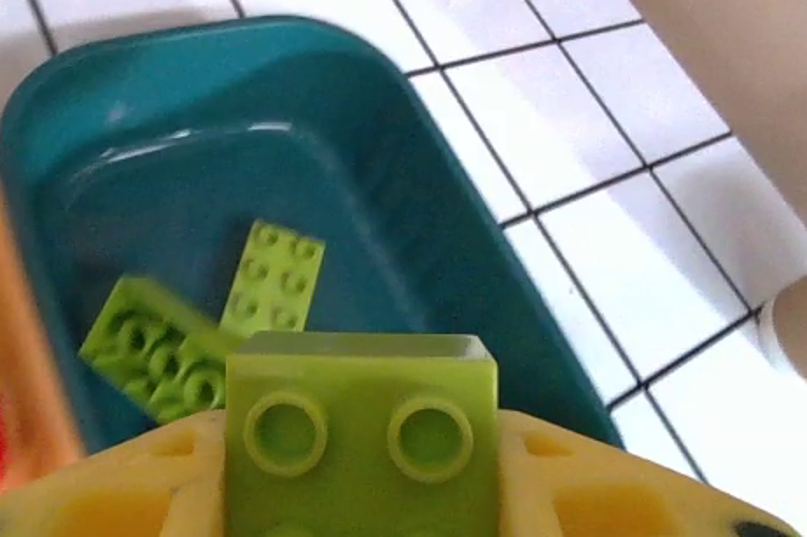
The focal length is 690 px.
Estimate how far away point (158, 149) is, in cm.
30.6
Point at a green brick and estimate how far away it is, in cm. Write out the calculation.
Pixel: (359, 424)
Opposite edges: (223, 473), (501, 473)
Span in pixels = 501 - 223 = 278 px
Physical span ≈ 3.0 cm
Distance from the camera = focal length · physical span / span in pixels = 690 · 3.0 / 278 = 7.4 cm
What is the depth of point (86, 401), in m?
0.192
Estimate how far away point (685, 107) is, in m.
0.458
